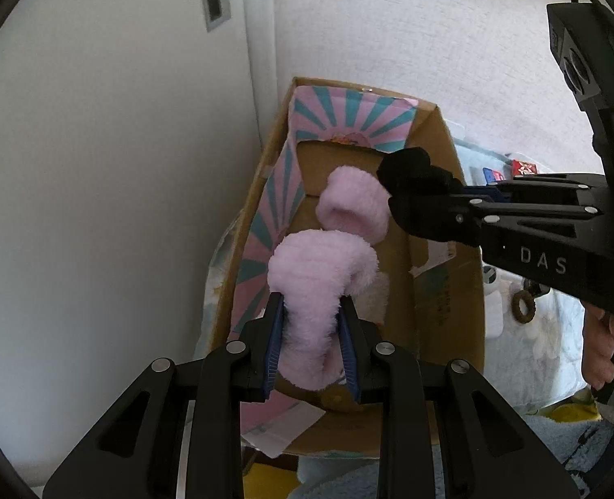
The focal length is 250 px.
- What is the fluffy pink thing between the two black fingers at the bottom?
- It is a soft, fuzzy pink piece of fabric, though its exact use isn't clear.
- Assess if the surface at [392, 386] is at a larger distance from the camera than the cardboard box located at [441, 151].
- No
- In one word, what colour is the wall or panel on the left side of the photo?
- White
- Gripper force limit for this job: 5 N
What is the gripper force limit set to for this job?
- The gripper force limit is set to 5 N.
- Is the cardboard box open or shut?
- Open at the top
